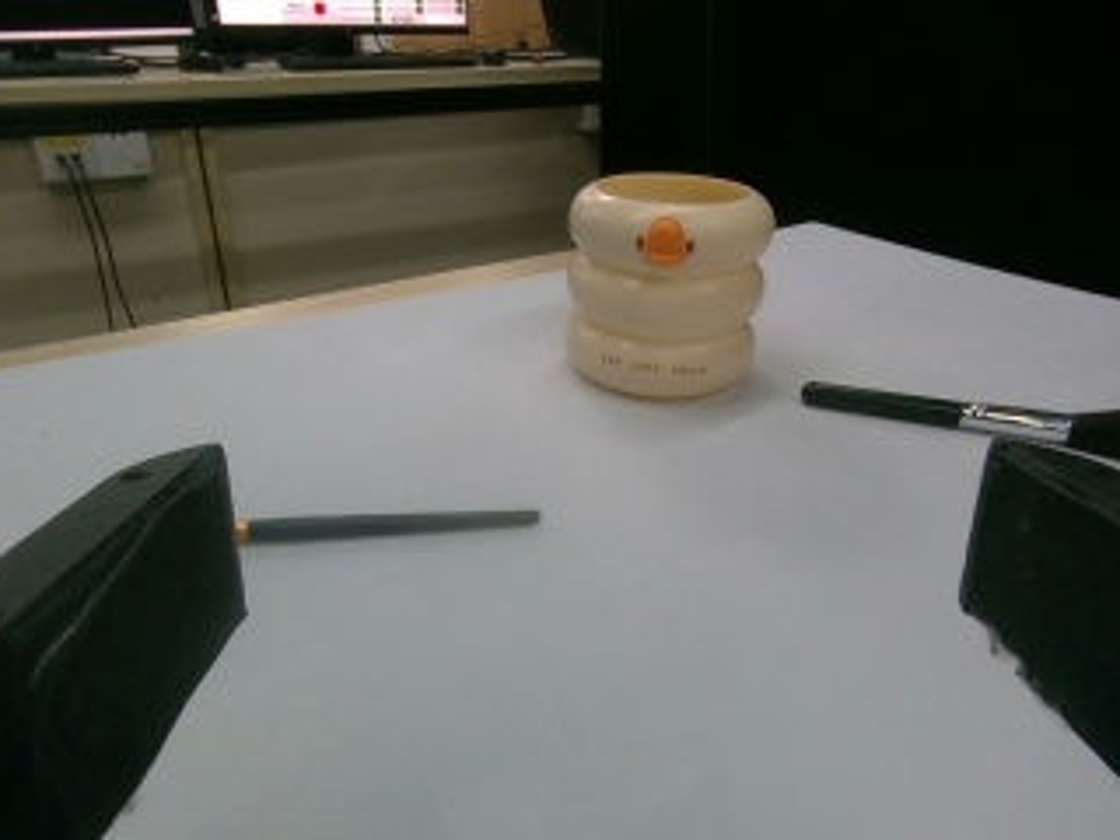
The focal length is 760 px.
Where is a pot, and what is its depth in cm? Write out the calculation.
Pixel: (670, 285)
Opposite edges: (568, 285), (764, 285)
Size in the image = 764 - 568 = 196 px
True size ≈ 9.9 cm
Depth = focal length · true size / size in the image = 760 · 9.9 / 196 = 38.4 cm
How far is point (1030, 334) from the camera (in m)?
0.482
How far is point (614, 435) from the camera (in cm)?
36.0
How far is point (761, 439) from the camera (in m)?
0.359
